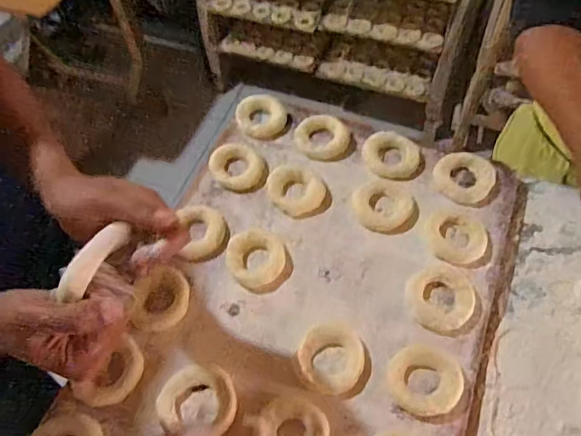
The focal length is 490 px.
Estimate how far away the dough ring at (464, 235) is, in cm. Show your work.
Endpoints: (426, 238), (488, 238)
Physical size ≈ 7.9 cm
Apparent size = 488 - 426 = 62 px
Depth = focal length · physical size / apparent size = 490 · 7.9 / 62 = 62.4 cm
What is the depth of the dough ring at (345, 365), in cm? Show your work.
Endpoints: (330, 323), (331, 395)
Physical size ≈ 8.1 cm
Apparent size = √((331 - 330)² + (395 - 323)²) = 72 px
Depth = focal length · physical size / apparent size = 490 · 8.1 / 72 = 55.1 cm
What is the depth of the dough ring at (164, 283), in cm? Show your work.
Endpoints: (161, 266), (161, 331)
Physical size ≈ 7.8 cm
Apparent size = 331 - 266 = 65 px
Depth = focal length · physical size / apparent size = 490 · 7.8 / 65 = 58.8 cm
